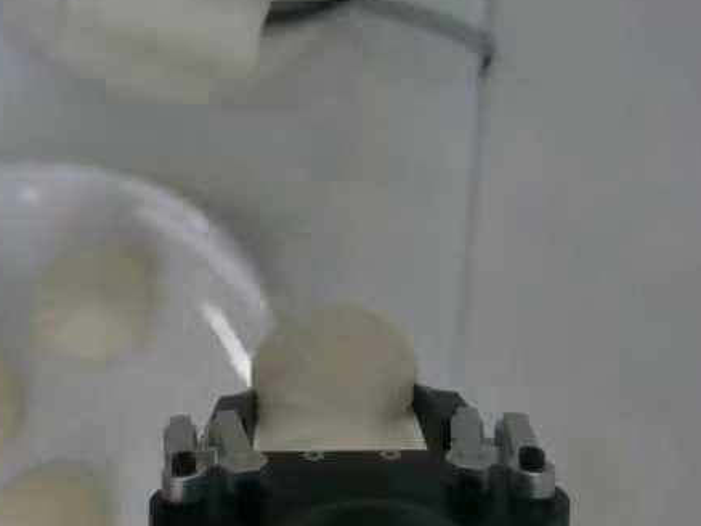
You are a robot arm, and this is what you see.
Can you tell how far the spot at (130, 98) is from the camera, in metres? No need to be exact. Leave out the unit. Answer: 0.39
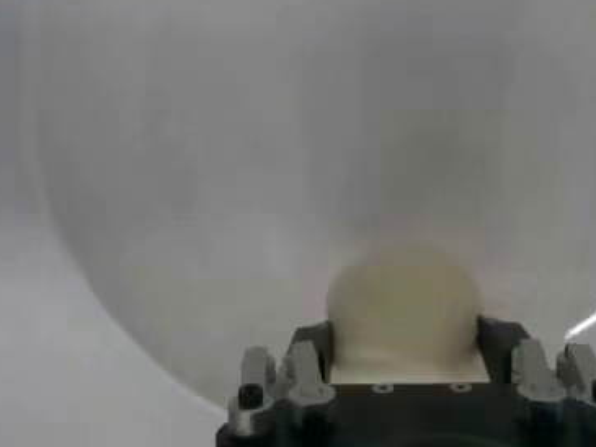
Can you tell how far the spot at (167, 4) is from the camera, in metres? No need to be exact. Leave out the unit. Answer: 0.24
